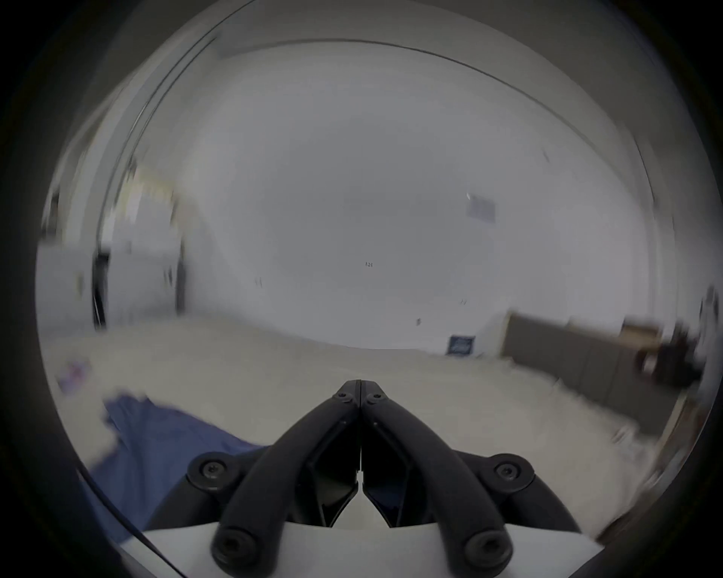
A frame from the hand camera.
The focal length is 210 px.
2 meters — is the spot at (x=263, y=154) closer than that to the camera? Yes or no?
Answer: yes
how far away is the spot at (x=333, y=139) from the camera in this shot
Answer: 1.146 meters
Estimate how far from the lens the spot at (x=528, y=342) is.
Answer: 0.908 meters
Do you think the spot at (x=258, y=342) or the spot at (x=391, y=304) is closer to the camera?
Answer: the spot at (x=258, y=342)
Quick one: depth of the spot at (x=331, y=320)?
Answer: 1.201 meters
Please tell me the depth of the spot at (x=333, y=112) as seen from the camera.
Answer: 1.132 meters
